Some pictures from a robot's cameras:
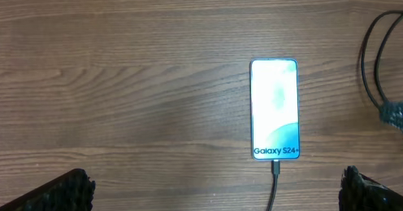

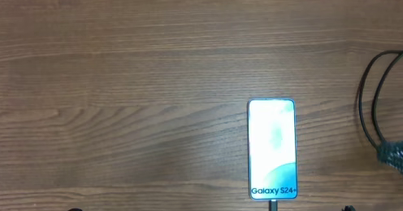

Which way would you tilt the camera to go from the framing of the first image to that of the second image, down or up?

Up.

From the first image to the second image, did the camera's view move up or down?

Up.

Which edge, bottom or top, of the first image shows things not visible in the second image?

Bottom.

